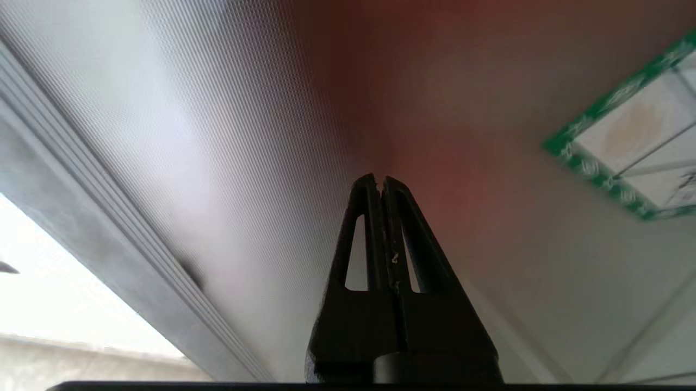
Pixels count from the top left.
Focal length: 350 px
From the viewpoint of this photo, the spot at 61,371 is 1.48 meters away.
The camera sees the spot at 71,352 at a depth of 1.53 meters.
